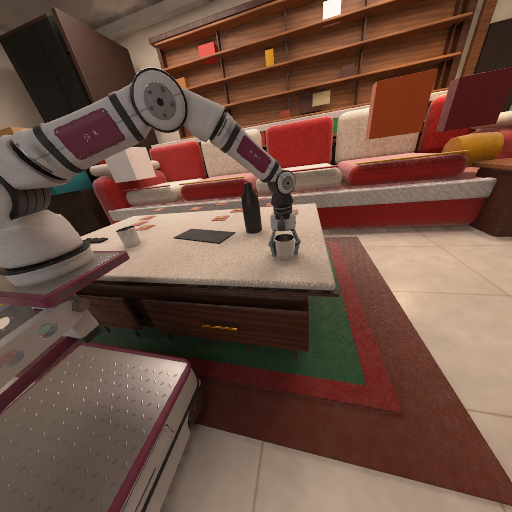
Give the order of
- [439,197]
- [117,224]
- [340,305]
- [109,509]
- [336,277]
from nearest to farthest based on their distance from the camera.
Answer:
[109,509] → [340,305] → [336,277] → [117,224] → [439,197]

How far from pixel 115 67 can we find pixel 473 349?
511.6 centimetres

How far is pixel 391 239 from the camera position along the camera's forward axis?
1672mm

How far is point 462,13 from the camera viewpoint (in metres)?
2.215

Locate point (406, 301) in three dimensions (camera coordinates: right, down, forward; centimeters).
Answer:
(85.2, 25.8, 102.6)

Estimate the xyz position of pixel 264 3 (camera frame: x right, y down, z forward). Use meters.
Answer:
(0.114, -3.398, 2.439)

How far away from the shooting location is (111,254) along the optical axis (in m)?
0.520

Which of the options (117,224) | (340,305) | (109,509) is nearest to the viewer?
(109,509)

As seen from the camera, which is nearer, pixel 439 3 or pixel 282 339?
pixel 282 339

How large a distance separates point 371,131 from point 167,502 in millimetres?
2586

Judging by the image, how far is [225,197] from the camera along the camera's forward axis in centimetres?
222.5

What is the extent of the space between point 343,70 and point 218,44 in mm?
1929

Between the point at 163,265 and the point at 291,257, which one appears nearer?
the point at 291,257

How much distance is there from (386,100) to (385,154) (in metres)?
1.006

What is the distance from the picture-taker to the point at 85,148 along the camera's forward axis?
0.368 metres

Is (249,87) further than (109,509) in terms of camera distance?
Yes

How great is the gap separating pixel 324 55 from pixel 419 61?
122.2 cm

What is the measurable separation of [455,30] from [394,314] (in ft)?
12.792

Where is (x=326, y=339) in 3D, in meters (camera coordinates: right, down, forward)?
(0.340, 0.403, 0.875)

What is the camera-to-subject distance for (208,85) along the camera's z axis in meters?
3.011

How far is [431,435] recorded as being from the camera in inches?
21.95

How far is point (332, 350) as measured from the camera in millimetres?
824

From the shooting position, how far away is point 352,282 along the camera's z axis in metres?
1.203
